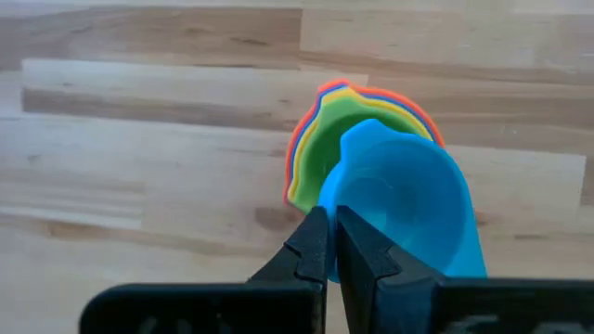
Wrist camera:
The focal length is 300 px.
The distance separating the blue cup at (403,204) and the point at (563,263) is roughly 15.1 centimeters.
Between the point at (510,184) and the point at (203,248), the distance is 22.8 centimeters.
The blue cup at (403,204) lies at roughly 14.1 centimeters from the camera.
The point at (19,199) sits 25.6 centimeters from the camera.
The distance separating the point at (19,199) and the point at (215,154) is roughly 18.4 centimeters.
Measured from the camera, the point at (313,67) is 21.4 centimeters away.
The camera's distance to the point at (215,154) comes out to 22.9 centimeters.
